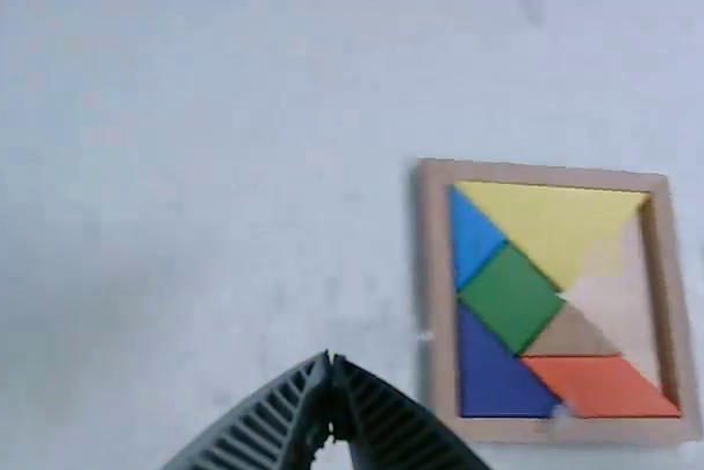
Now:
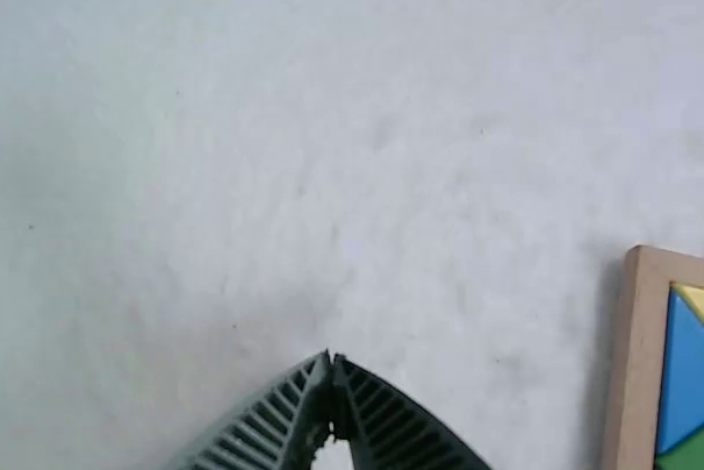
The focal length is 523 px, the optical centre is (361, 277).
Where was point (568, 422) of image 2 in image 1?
hidden
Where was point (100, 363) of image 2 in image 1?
out of view
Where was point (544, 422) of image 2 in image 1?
hidden
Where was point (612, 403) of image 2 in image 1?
hidden
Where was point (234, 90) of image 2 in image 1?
out of view
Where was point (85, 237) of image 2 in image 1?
out of view
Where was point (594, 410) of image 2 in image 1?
hidden
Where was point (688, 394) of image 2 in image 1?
hidden
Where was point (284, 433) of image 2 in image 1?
on the gripper
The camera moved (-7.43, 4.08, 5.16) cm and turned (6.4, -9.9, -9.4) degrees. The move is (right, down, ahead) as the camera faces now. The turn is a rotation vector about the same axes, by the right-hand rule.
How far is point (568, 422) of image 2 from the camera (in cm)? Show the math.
Match in image 1: hidden, so can't triangulate
Estimated depth ≈ 15.1 cm
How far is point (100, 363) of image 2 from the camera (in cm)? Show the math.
Match in image 1: out of view, so can't triangulate
Estimated depth ≈ 15.2 cm
